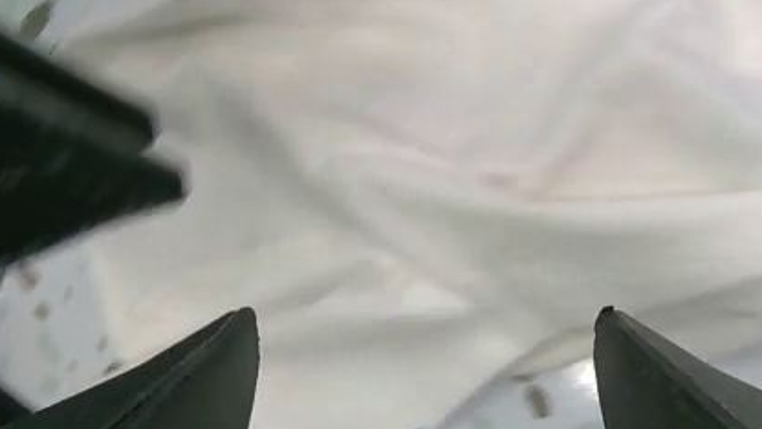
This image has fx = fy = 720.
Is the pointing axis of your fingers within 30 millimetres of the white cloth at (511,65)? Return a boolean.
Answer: false
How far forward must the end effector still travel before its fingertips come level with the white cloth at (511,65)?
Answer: about 15.6 centimetres
